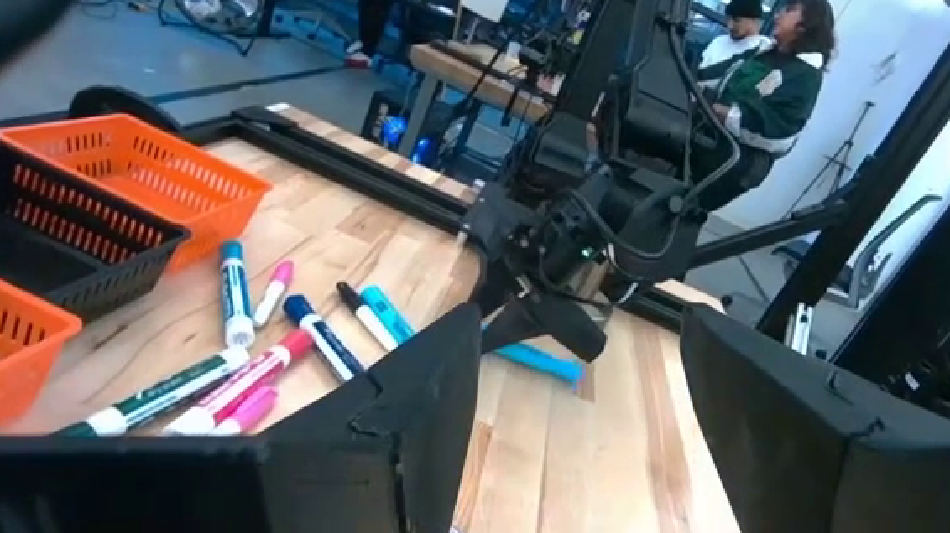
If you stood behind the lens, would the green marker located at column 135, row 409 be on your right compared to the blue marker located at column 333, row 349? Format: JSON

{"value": "no"}

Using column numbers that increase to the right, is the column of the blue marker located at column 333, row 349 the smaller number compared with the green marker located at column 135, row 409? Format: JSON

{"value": "no"}

